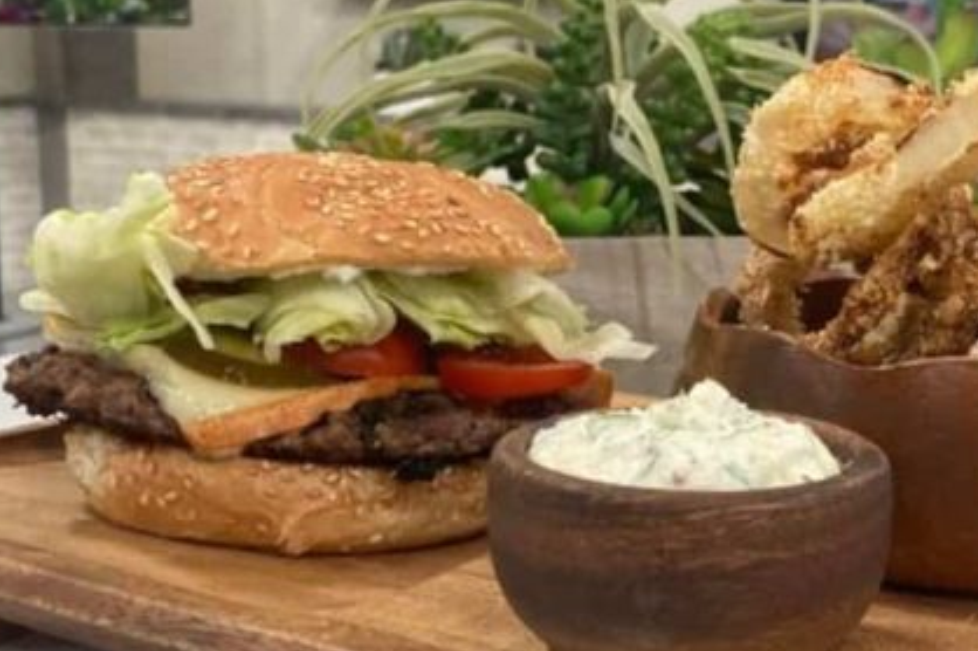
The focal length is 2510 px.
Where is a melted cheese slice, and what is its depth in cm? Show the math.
Location: (249, 403)
Endpoints: (153, 396), (434, 387)
Span in the image = sqrt((434 - 153)**2 + (396 - 387)**2) = 281 px
True span ~ 6.3 cm
Depth = focal length * true span / span in the image = 2510 * 6.3 / 281 = 56.3 cm
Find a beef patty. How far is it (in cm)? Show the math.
Location: (324, 441)
Endpoints: (5, 385), (581, 403)
Span in the image = sqrt((581 - 5)**2 + (403 - 385)**2) = 576 px
True span ~ 13.1 cm
Depth = focal length * true span / span in the image = 2510 * 13.1 / 576 = 57.1 cm
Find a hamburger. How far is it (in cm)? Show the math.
Location: (305, 350)
Endpoints: (10, 364), (651, 350)
Span in the image = sqrt((651 - 10)**2 + (364 - 350)**2) = 641 px
True span ~ 14.7 cm
Depth = focal length * true span / span in the image = 2510 * 14.7 / 641 = 57.6 cm
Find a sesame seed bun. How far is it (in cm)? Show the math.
Location: (272, 497)
Endpoints: (71, 474), (483, 521)
Span in the image = sqrt((483 - 71)**2 + (521 - 474)**2) = 415 px
True span ~ 9.1 cm
Depth = focal length * true span / span in the image = 2510 * 9.1 / 415 = 55.0 cm
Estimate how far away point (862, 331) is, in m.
0.515
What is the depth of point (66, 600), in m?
0.510
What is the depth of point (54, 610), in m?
0.509
